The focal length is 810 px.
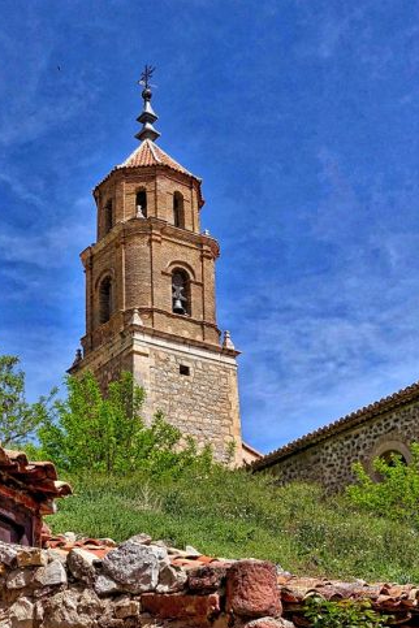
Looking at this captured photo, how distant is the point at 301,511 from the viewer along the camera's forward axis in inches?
615

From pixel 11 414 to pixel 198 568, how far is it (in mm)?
23753

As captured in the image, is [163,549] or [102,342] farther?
[102,342]

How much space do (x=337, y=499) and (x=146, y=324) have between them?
10.1m

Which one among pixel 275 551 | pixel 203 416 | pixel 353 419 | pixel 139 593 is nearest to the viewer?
pixel 139 593

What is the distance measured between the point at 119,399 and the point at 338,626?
19108 mm

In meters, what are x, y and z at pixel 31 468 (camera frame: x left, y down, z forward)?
(1.43, 1.24, 6.38)

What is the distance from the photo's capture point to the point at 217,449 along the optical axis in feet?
86.2

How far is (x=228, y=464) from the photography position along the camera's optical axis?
2575 centimetres

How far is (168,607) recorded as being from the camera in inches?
152

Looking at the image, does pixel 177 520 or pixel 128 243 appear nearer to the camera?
pixel 177 520

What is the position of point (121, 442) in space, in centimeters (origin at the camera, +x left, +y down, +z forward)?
(226, 332, 2065)

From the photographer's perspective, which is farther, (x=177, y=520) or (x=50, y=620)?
(x=177, y=520)

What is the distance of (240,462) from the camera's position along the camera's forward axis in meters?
26.5

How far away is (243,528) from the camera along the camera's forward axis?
1329 cm

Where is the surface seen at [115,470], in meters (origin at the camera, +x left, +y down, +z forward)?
(2.33, 3.85, 19.71)

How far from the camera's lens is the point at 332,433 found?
72.0 feet

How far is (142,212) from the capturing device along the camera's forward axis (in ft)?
93.8

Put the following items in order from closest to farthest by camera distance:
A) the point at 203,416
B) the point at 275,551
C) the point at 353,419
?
the point at 275,551
the point at 353,419
the point at 203,416

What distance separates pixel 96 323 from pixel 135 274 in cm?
258

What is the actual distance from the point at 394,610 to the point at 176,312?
850 inches

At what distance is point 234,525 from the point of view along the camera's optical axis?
13283 millimetres

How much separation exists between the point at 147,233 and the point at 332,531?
15770 millimetres
